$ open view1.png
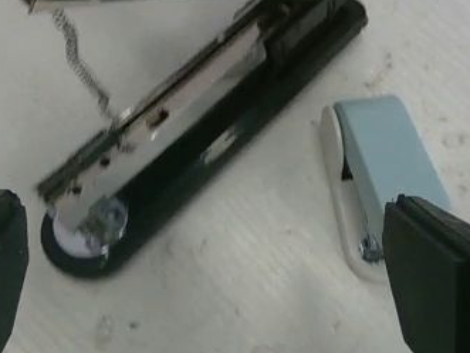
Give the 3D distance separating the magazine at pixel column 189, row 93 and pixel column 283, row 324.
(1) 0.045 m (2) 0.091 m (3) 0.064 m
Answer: (2)
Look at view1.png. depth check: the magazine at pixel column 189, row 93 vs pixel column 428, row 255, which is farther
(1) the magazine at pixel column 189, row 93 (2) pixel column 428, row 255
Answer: (1)
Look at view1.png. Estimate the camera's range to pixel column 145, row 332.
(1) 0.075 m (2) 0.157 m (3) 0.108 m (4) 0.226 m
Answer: (4)
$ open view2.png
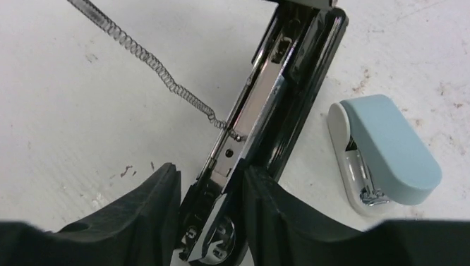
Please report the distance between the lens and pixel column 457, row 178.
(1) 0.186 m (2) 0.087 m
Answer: (1)
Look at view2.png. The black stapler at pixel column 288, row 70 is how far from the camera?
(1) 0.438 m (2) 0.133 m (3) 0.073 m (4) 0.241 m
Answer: (2)
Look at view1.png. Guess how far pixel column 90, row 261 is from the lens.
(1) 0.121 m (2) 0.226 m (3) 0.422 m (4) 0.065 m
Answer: (2)
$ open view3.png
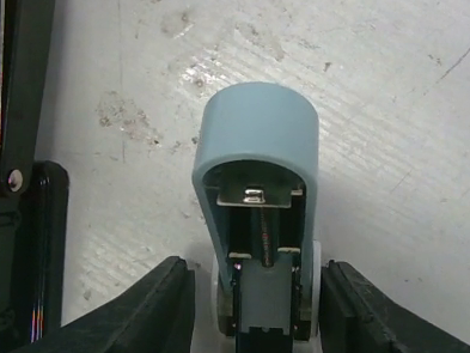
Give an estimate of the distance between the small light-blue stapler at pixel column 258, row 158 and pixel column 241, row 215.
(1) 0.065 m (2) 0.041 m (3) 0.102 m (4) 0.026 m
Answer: (4)
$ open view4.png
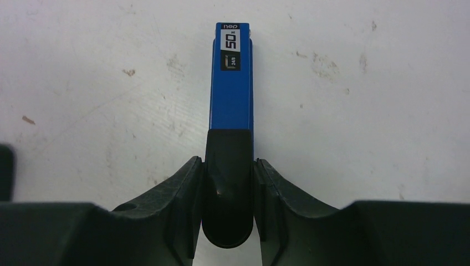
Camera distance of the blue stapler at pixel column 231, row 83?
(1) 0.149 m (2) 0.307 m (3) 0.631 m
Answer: (1)
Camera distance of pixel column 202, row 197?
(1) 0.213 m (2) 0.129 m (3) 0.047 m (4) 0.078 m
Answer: (2)
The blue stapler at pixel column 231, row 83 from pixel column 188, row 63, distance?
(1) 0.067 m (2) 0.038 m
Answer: (1)
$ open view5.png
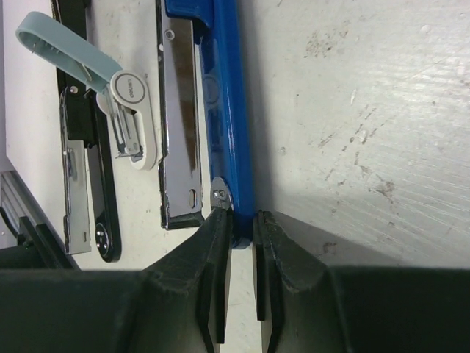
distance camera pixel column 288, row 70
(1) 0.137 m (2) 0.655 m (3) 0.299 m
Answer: (1)
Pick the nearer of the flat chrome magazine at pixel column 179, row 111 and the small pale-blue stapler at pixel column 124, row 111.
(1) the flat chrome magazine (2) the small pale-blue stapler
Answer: (1)
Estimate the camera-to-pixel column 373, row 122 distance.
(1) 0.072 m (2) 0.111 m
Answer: (2)
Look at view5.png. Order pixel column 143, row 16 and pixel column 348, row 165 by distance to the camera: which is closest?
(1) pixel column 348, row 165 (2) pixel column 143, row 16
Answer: (1)
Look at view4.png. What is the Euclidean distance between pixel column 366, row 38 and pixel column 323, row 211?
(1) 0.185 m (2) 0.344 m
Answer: (1)
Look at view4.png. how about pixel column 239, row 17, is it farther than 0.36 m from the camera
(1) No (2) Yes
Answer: (1)
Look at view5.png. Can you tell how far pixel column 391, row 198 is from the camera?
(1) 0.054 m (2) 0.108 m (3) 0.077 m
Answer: (2)
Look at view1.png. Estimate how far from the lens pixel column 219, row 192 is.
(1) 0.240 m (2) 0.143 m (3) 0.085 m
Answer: (1)
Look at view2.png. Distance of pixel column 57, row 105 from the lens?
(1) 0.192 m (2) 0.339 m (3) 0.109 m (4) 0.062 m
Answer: (1)
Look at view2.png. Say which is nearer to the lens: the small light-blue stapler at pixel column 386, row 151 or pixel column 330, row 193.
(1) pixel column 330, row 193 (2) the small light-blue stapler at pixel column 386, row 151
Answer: (2)
